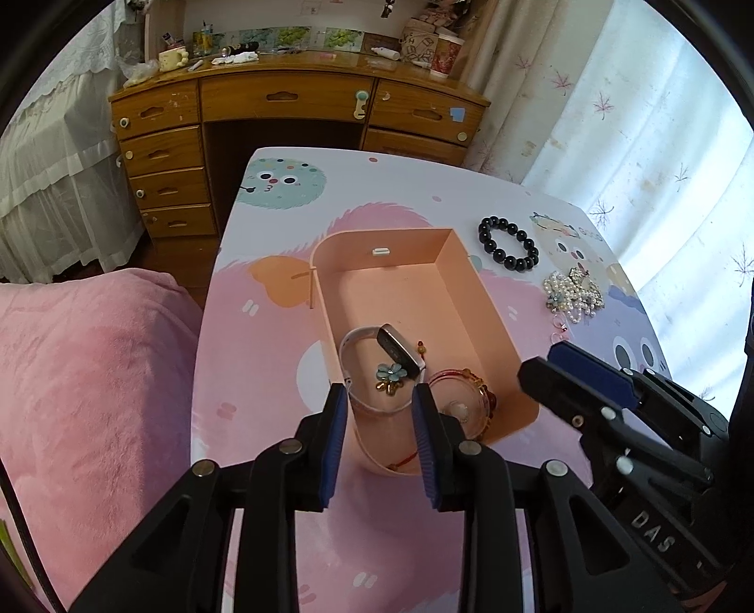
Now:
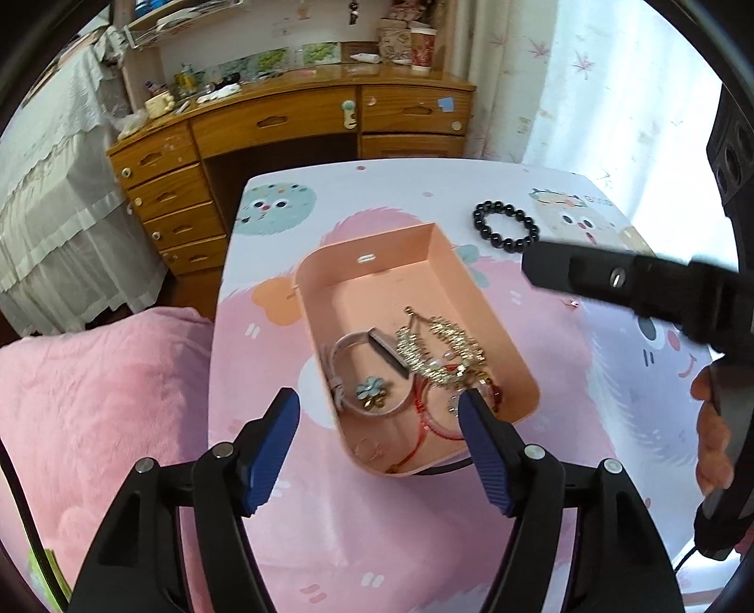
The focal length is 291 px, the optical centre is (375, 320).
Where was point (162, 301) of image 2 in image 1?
[135, 263]
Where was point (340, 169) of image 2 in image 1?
[352, 156]
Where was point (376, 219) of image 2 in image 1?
[386, 214]
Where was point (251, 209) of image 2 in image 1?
[257, 179]
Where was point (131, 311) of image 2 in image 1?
[101, 269]
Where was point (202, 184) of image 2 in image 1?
[197, 147]
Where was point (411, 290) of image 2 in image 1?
[416, 290]
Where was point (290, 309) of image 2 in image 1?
[293, 291]
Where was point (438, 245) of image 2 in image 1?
[453, 251]
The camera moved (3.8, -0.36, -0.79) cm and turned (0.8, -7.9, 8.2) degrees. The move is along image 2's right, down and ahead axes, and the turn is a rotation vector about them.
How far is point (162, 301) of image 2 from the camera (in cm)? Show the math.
Same point in image 1: (135, 263)
Lens distortion: too large to triangulate
Estimated depth ≈ 102.9 cm
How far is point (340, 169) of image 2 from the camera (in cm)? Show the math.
Same point in image 1: (352, 156)
Lens distortion: too large to triangulate
Estimated depth ≈ 39.0 cm
